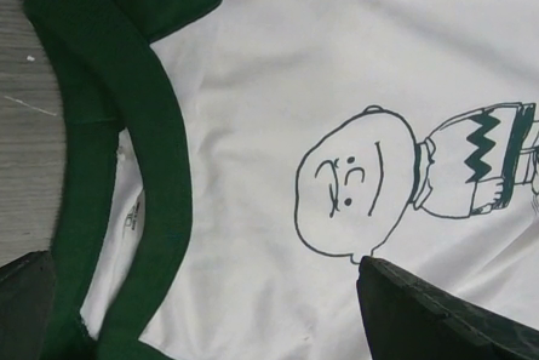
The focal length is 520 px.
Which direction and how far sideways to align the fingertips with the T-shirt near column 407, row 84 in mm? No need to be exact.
Looks like 116mm to the right.
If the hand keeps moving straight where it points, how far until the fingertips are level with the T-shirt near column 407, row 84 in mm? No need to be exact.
162mm or so.
